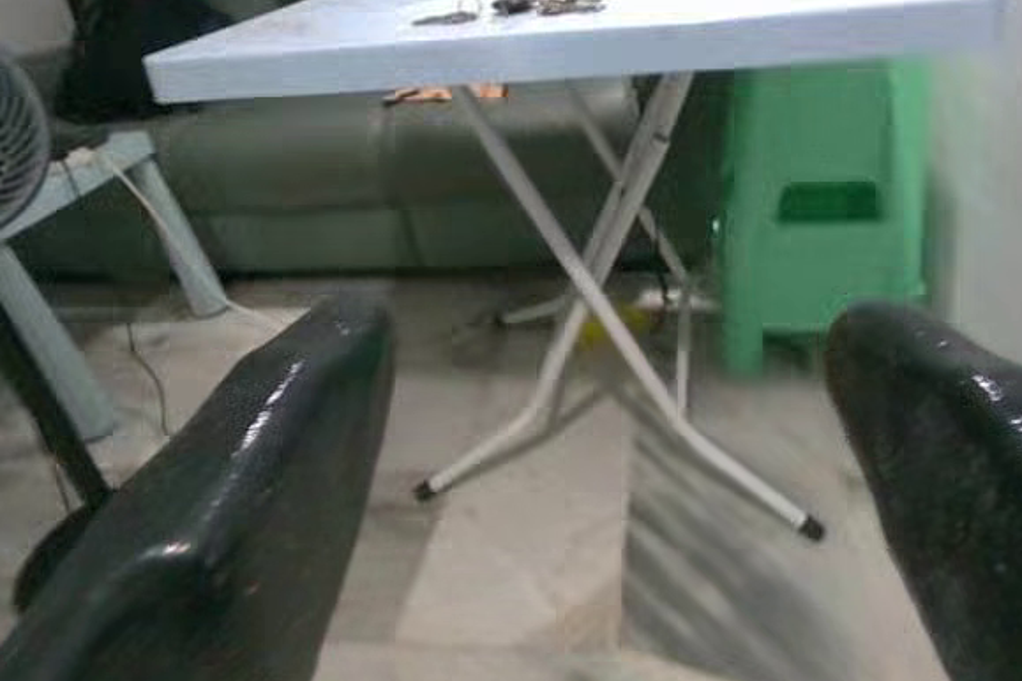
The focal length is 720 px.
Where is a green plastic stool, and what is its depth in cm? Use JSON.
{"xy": [825, 140], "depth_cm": 109.4}
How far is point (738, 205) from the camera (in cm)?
117.0
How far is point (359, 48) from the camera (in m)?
0.64
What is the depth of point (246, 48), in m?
0.67
